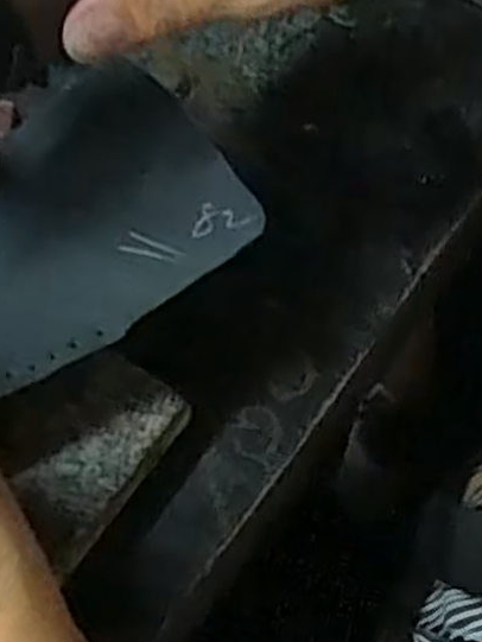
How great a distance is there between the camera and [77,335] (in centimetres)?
28.4

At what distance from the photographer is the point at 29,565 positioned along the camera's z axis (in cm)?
22.4

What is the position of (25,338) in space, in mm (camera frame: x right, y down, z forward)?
(-66, 6, 286)

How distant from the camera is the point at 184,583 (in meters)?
0.302

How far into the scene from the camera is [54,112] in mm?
321

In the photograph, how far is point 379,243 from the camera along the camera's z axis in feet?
1.128

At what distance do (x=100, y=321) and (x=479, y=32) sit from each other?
20.0 centimetres

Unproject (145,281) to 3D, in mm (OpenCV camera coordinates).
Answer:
(-30, -11, 289)

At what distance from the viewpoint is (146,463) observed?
0.297 metres

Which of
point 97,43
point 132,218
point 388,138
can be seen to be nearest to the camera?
point 97,43

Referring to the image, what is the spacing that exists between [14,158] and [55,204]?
0.024 m

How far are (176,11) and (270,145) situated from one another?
10.0cm

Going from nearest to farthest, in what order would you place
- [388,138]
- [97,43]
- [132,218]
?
1. [97,43]
2. [132,218]
3. [388,138]

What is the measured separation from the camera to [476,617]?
0.343 meters

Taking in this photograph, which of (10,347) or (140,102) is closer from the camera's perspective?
(10,347)

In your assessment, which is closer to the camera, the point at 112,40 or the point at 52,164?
the point at 112,40

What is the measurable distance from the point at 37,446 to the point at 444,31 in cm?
22.8

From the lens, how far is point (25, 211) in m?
0.308

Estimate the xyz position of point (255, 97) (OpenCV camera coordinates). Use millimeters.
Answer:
(6, -85, 370)

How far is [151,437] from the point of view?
0.298 meters

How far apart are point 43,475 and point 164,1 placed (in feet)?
0.478
